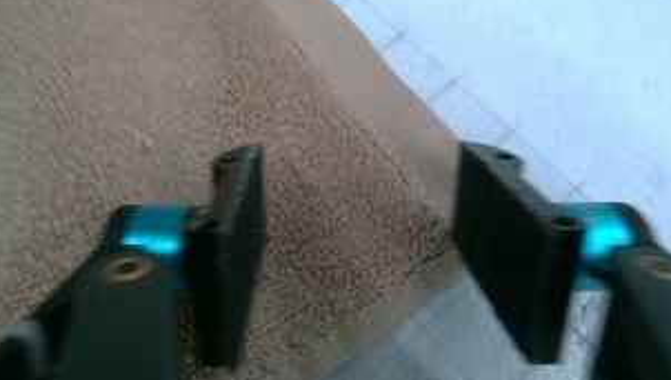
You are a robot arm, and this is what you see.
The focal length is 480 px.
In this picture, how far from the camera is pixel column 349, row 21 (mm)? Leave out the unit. 131
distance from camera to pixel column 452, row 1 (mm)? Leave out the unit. 136
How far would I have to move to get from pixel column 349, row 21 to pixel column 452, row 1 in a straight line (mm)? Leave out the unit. 30
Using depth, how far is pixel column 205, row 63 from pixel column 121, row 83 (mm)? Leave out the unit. 22
